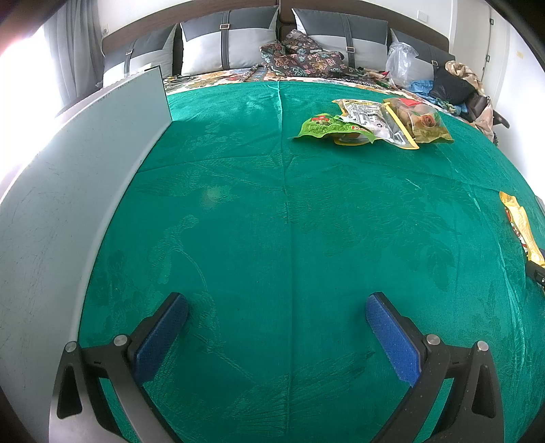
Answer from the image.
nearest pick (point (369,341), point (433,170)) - Point (369,341).
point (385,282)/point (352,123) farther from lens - Point (352,123).
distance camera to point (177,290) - 0.117 meters.
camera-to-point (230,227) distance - 0.145 meters.
